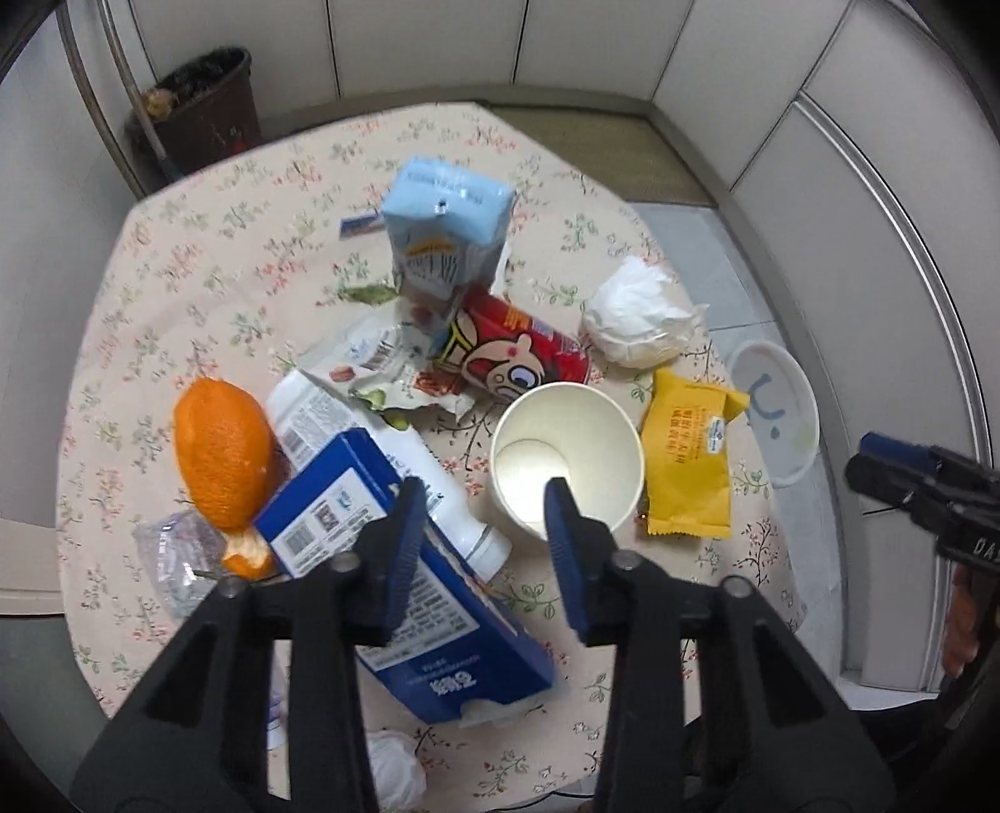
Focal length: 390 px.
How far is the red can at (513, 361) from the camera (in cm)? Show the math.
Real size ≈ 4.8 cm
Edge pixels: (496, 397), (534, 319)
Size in pixels = √((534 − 496)² + (397 − 319)²) = 87 px
Distance from the camera = focal length × real size / size in pixels = 390 × 4.8 / 87 = 21.5 cm
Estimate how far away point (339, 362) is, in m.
0.20
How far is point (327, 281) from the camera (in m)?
0.27
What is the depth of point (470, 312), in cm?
19.5
